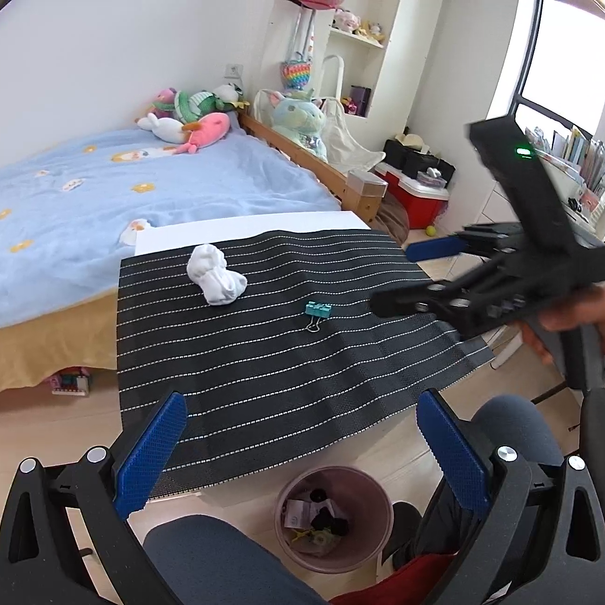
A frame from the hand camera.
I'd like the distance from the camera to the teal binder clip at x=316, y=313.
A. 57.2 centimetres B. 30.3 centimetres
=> B
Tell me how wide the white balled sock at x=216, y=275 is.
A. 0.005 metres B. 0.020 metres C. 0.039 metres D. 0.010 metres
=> C
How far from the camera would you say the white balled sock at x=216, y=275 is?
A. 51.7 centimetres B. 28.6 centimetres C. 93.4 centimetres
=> B
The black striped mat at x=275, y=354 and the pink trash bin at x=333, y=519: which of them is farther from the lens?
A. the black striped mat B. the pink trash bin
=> B
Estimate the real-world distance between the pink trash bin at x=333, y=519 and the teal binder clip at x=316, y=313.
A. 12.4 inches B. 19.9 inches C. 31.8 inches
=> B
